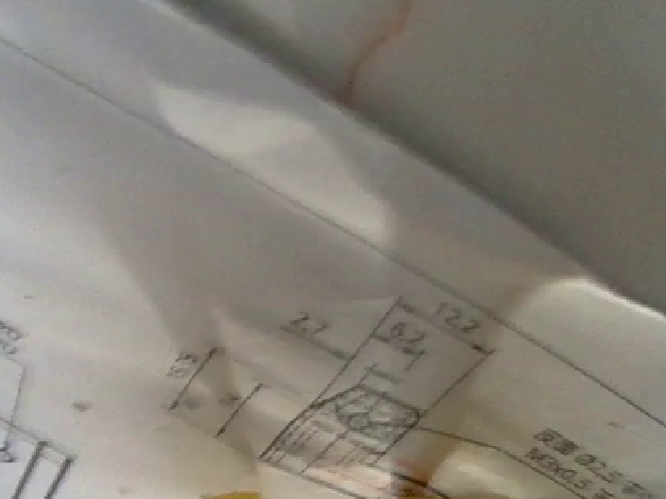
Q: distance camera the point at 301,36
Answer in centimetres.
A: 5.7 centimetres
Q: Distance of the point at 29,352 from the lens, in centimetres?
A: 8.3 centimetres
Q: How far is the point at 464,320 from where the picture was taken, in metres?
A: 0.069 metres
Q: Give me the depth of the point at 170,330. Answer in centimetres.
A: 7.8 centimetres
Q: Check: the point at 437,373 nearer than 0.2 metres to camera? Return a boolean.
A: true
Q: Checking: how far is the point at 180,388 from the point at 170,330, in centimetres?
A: 1.0 centimetres
